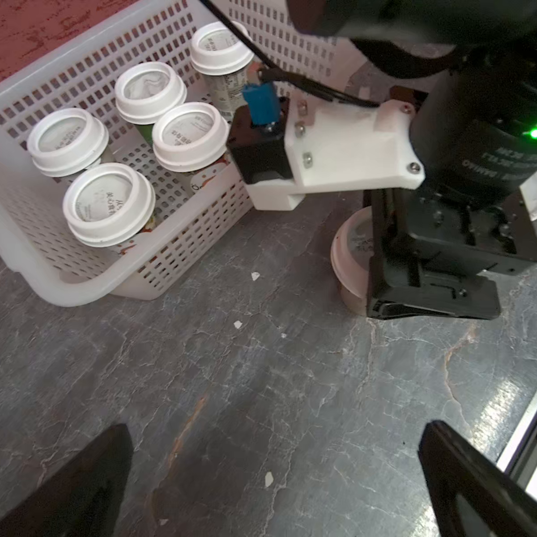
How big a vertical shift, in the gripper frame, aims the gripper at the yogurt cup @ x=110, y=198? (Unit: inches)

0.7 inches up

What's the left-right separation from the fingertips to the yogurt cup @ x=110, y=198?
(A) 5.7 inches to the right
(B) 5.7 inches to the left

B

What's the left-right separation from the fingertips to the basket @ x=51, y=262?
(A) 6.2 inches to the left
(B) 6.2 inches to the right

A

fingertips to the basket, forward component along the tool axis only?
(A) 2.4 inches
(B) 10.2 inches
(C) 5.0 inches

C

